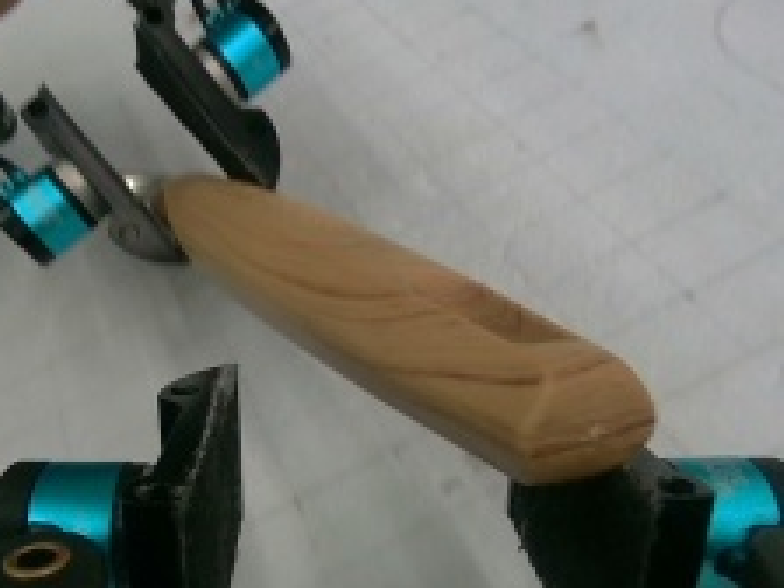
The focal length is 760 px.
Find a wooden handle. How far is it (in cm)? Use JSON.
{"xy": [526, 393], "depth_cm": 7.5}
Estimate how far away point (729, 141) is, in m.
0.182
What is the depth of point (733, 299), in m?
0.158
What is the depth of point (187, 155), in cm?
25.5
